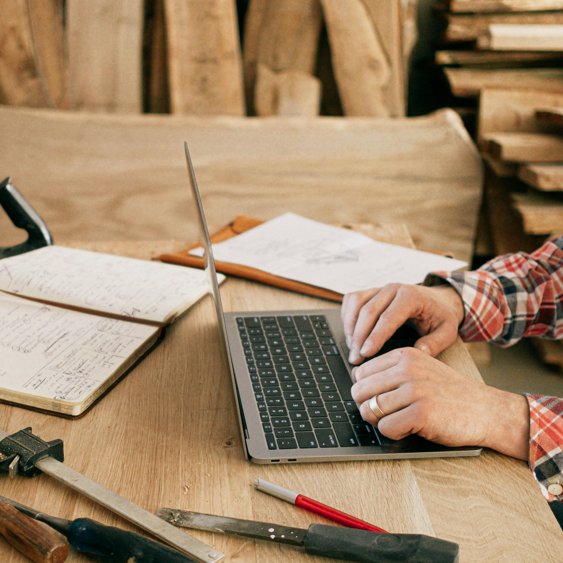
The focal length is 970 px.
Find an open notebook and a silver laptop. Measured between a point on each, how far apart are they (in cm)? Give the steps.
Open notebook: pixel (48, 329), depth ≈ 101.8 cm
Silver laptop: pixel (302, 382), depth ≈ 91.3 cm
Offset across the image ≈ 25.6 cm
Depth offset = 101.8 − 91.3 = 10.5 cm
Straight-line distance = √(offset across the image² + depth offset²) = √(25.6² + 10.5²) = 27.7 cm
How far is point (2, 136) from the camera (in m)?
1.956
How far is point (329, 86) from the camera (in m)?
2.130
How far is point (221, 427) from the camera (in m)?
0.868
